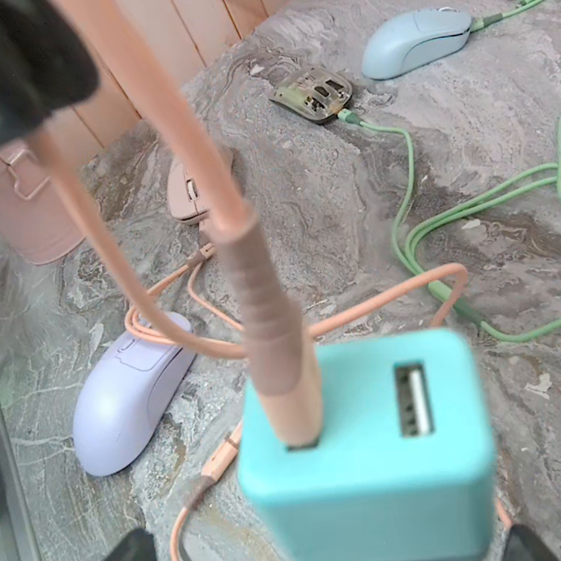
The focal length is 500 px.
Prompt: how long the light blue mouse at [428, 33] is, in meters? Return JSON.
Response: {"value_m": 0.11}

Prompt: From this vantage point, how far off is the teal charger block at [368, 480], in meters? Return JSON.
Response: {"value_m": 0.08}

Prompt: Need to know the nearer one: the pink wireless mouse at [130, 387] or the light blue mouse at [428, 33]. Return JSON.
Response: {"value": "pink wireless mouse"}

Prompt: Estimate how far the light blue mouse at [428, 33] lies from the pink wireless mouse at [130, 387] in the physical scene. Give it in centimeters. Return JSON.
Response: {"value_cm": 38}

